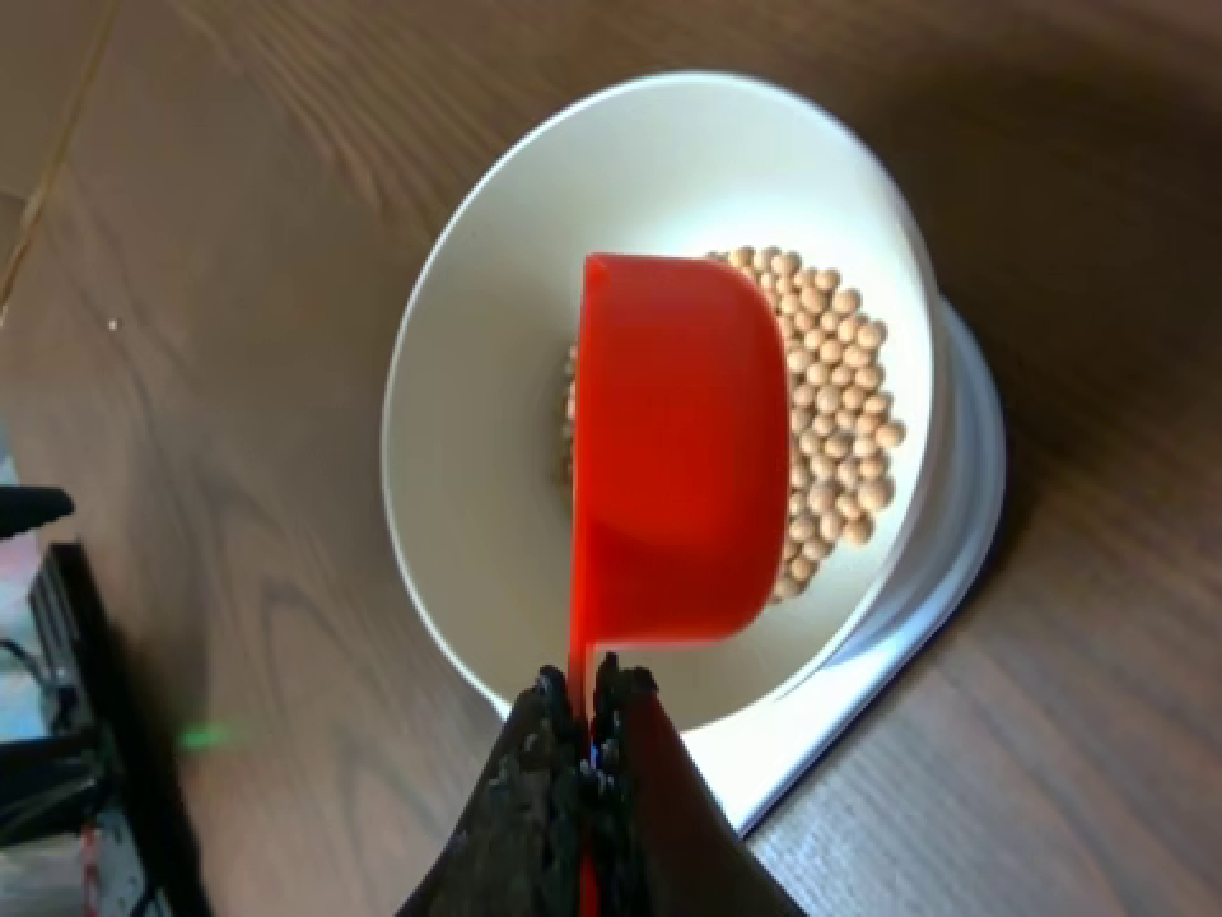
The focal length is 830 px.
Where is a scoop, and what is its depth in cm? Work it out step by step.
Pixel: (681, 355)
Edge pixels: (676, 645), (687, 261)
Span in pixels = sqrt((687 - 676)^2 + (645 - 261)^2) = 384 px
Physical span ≈ 5.0 cm
Depth = focal length * physical span / span in pixels = 830 * 5.0 / 384 = 10.8 cm
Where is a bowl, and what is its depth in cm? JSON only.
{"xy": [691, 164], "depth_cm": 23.2}
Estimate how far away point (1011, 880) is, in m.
0.226
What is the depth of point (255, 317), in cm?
51.7
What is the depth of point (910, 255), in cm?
16.2
